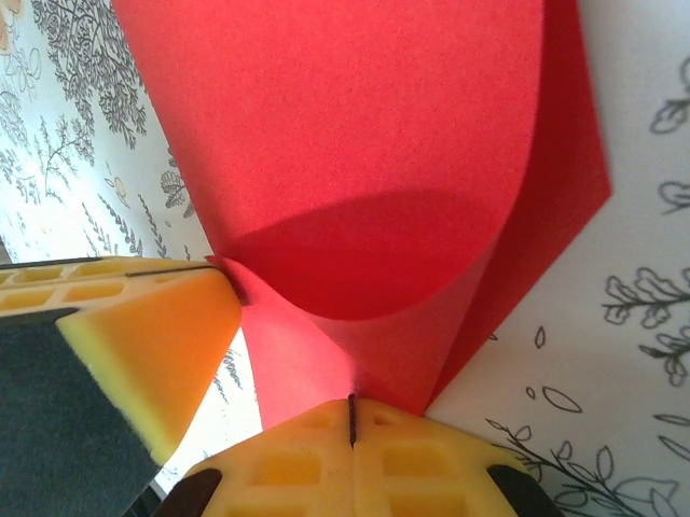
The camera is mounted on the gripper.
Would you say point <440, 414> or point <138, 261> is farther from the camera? point <138, 261>
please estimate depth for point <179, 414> 3.3 inches
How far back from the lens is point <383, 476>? 2.4 inches
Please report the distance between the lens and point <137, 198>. 5.5 inches
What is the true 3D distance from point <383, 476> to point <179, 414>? 1.8 inches
